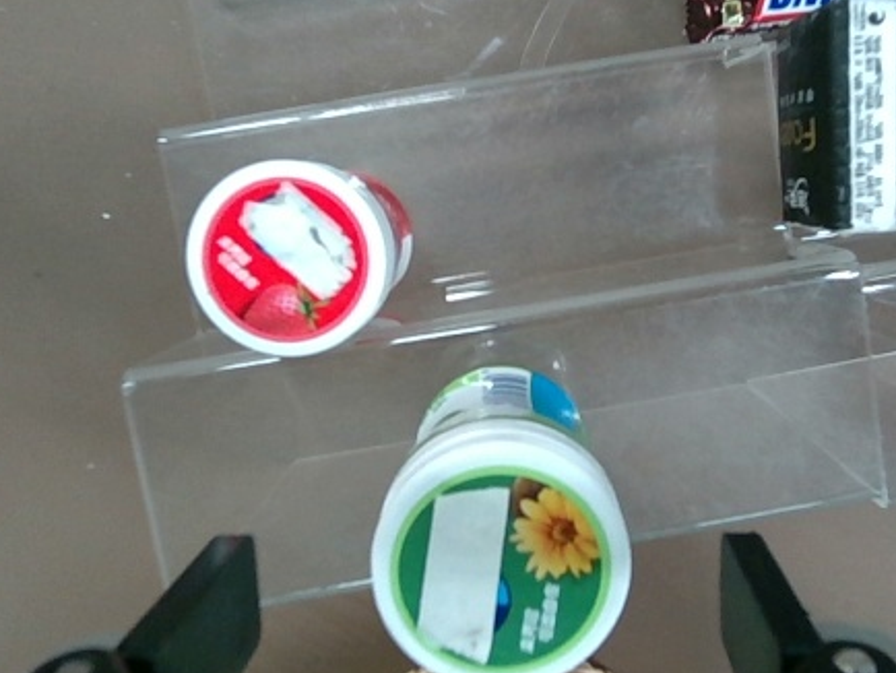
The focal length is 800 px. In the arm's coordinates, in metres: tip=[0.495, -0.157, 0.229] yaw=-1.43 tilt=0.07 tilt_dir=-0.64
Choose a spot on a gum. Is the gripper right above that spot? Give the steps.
Gum: at (500, 552)
Where the gripper would land: (492, 534)
Offset right in the picture ≈ 0.002 m
Offset up in the picture ≈ -0.003 m
Picture right, in the arm's axes = (cos(yaw), sin(yaw)) = (cos(-1.43), sin(-1.43)) = (0.140, -0.990)
Picture up, in the arm's axes = (-sin(yaw), cos(yaw)) = (0.990, 0.140)
Move = offset right × picture right + offset up × picture up = 0.002 × (0.140, -0.990) + (-0.003) × (0.990, 0.140) = (-0.003, -0.002) m
Goal = tip + move = (0.495, -0.157) + (-0.003, -0.002) = (0.492, -0.159) m
Distance to move = √((-0.003)² + (-0.002)²) = 0.004 m
Lined up (within 0.02 m)? 0.004 < 0.02, so yes
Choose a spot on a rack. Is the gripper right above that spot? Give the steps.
Rack: at (554, 310)
Where the gripper would land: (492, 534)
Offset right in the picture ≈ 0.019 m
Offset up in the picture ≈ 0.034 m
Picture right, in the arm's axes = (cos(yaw), sin(yaw)) = (cos(-1.43), sin(-1.43)) = (0.140, -0.990)
Picture up, in the arm's axes = (-sin(yaw), cos(yaw)) = (0.990, 0.140)
Move = offset right × picture right + offset up × picture up = 0.019 × (0.140, -0.990) + 0.034 × (0.990, 0.140) = (0.036, -0.014) m
Goal = tip + move = (0.495, -0.157) + (0.036, -0.014) = (0.531, -0.171) m
Distance to move = √(0.036² + (-0.014)²) = 0.039 m
Lined up (within 0.02 m)? 0.039 ≥ 0.02, so no
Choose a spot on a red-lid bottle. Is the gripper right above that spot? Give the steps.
Red-lid bottle: at (296, 257)
Where the gripper would land: (492, 534)
Offset right in the picture ≈ -0.053 m
Offset up in the picture ≈ 0.054 m
Picture right, in the arm's axes = (cos(yaw), sin(yaw)) = (cos(-1.43), sin(-1.43)) = (0.140, -0.990)
Picture up, in the arm's axes = (-sin(yaw), cos(yaw)) = (0.990, 0.140)
Move = offset right × picture right + offset up × picture up = -0.053 × (0.140, -0.990) + 0.054 × (0.990, 0.140) = (0.046, 0.060) m
Goal = tip + move = (0.495, -0.157) + (0.046, 0.060) = (0.541, -0.097) m
Distance to move = √(0.046² + 0.060²) = 0.076 m
Lined up (within 0.02 m)? 0.076 ≥ 0.02, so no
